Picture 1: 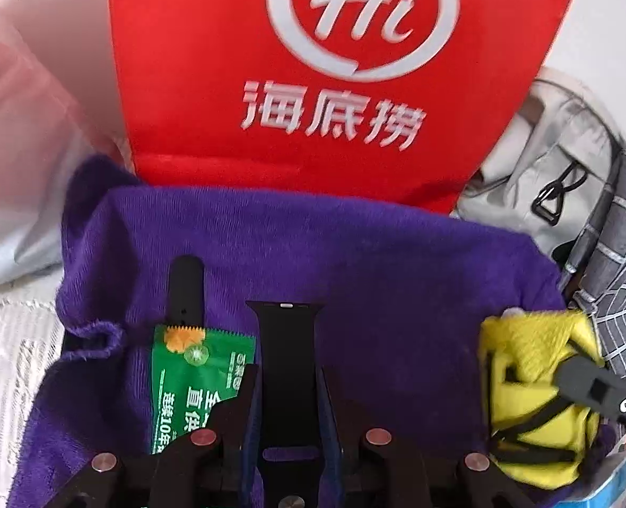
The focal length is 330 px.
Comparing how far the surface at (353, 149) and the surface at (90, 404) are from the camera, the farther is the surface at (353, 149).
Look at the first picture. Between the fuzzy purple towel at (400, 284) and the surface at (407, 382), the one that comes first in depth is the surface at (407, 382).
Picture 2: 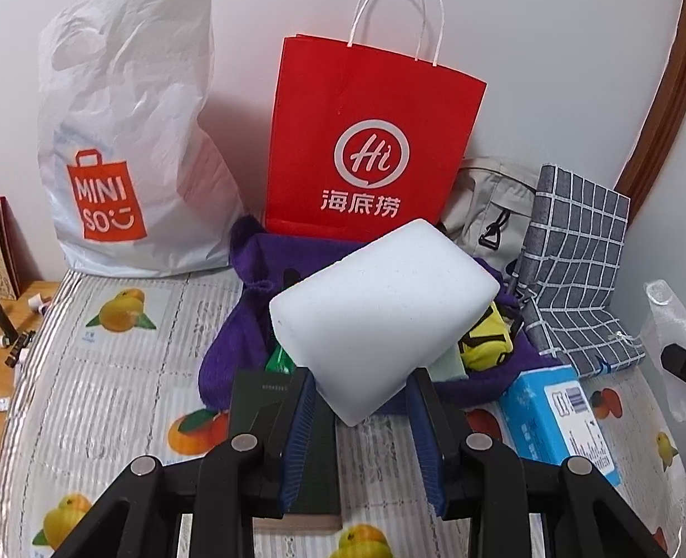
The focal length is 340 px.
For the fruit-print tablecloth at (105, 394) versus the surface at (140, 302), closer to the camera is the fruit-print tablecloth at (105, 394).
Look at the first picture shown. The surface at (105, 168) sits 163 mm from the camera.
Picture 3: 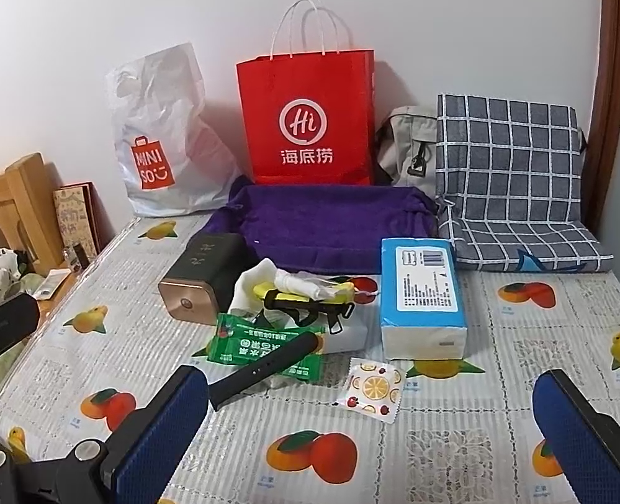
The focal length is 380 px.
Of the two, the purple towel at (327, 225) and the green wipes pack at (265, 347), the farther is the purple towel.
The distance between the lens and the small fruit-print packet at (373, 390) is 366 mm.
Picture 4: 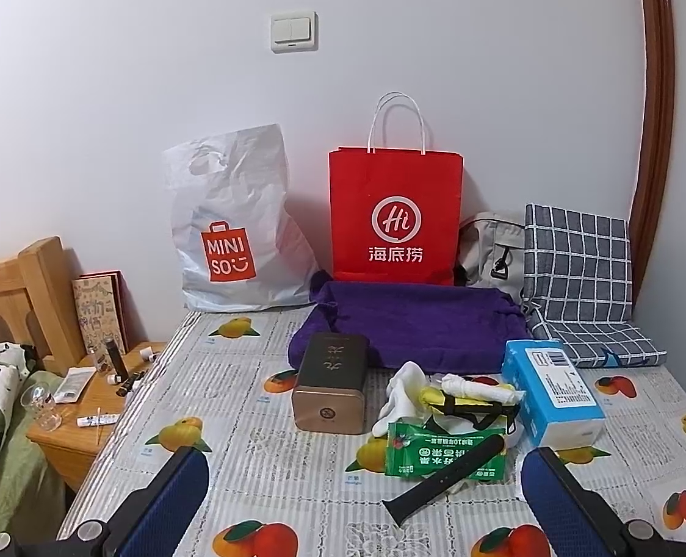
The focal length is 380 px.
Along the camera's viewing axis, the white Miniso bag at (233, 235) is 579 mm out.
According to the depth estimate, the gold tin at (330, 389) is 394 mm from the camera.
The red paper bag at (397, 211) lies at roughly 642 mm from the camera.
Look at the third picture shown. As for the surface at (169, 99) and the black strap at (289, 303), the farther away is the surface at (169, 99).
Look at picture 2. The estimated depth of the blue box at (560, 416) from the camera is 267 mm.
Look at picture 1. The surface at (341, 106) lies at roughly 155 mm from the camera.
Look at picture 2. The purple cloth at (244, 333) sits 304 mm from the camera.
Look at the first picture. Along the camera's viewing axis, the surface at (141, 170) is 175 mm out.
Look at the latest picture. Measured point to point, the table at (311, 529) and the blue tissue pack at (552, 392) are 313 mm apart.
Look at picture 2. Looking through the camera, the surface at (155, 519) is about 51 mm away.
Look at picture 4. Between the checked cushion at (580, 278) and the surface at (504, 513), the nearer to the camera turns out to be the surface at (504, 513).
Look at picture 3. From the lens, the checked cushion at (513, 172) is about 562 mm away.
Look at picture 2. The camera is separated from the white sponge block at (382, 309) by 119 mm.
